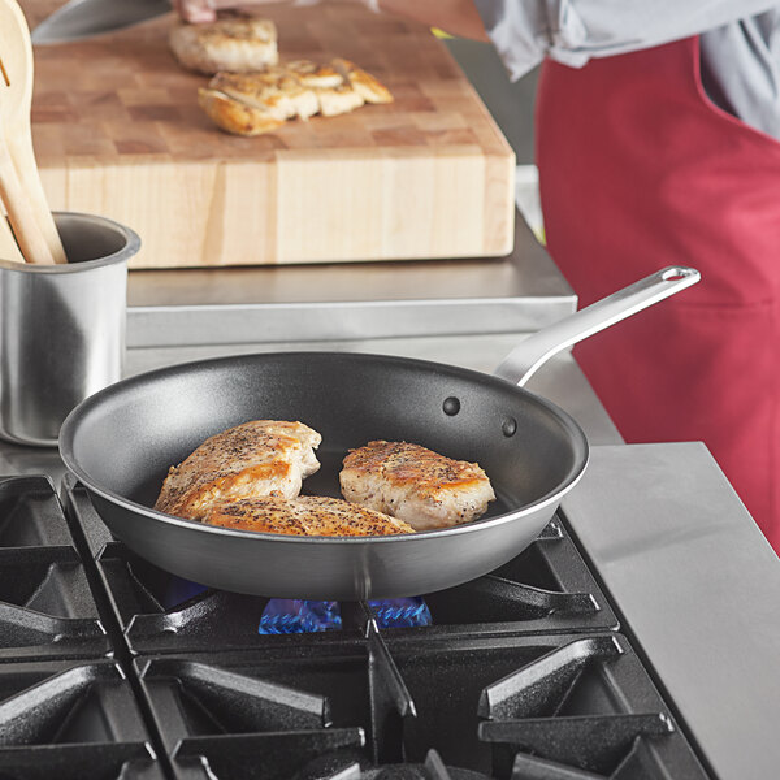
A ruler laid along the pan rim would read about 30 cm.
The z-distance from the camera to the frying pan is 131 cm.
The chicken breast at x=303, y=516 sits 112 cm from the camera.
